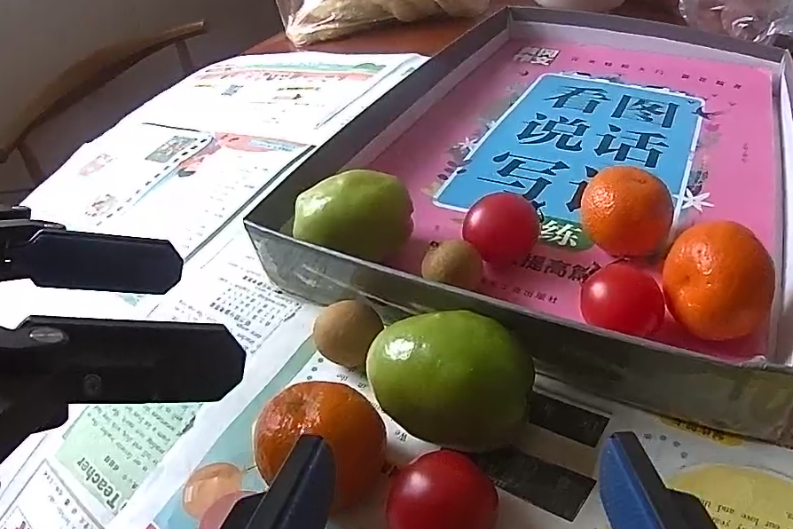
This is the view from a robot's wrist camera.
Should the operator aim the camera further right or left to frame the grey box lid in the middle?
A: left
B: right
B
If a marble started at the grey box lid and rolled straight toward the left edge of the photo, would it cross the photo's centre line?
A: no
B: yes
B
To crop the green fruit near column 353, row 214 out of the photo while keeping the brown fruit near column 347, row 330, which edge should you trim from: bottom or top?
A: bottom
B: top
B
Reading the image from its top edge downward, does the green fruit near column 353, row 214 come before the grey box lid?
A: yes
B: no
A
